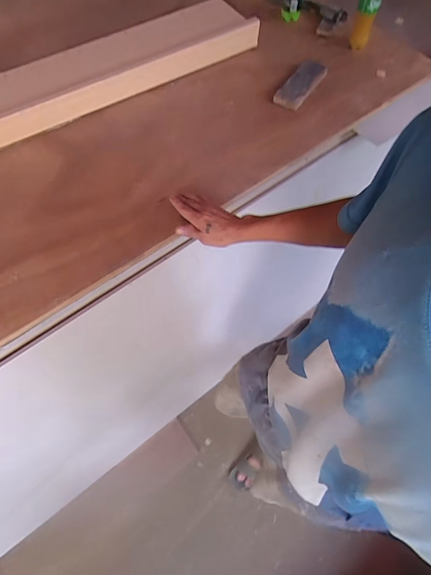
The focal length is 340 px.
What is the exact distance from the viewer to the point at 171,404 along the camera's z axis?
4.101 feet

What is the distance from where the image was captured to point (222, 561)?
3.939ft

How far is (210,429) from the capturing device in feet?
4.520

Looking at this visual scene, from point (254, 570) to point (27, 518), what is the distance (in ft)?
2.680

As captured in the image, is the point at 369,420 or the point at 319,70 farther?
the point at 319,70

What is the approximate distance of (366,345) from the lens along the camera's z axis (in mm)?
249

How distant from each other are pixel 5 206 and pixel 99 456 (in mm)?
888

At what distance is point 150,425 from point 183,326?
521 millimetres

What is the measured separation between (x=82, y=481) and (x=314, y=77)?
4.825 feet

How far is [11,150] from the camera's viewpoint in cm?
82.1

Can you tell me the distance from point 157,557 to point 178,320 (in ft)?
3.102

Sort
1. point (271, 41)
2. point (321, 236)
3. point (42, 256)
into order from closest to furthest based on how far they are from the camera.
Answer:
1. point (321, 236)
2. point (42, 256)
3. point (271, 41)

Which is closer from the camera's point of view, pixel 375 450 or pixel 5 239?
pixel 375 450

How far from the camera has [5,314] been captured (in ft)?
2.076

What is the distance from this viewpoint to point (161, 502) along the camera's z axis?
4.115 feet

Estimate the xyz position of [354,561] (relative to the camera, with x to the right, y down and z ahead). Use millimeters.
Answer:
(483, 956, 1145)

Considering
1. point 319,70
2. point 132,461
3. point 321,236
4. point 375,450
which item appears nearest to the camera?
point 375,450

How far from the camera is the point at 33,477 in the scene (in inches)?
39.80

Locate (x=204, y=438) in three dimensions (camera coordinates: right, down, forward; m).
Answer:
(-0.046, 0.619, 1.361)

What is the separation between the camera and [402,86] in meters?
0.869

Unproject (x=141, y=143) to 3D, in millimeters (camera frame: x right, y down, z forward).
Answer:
(-175, -337, 806)

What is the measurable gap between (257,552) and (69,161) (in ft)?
4.653

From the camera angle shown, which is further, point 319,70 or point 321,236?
point 319,70
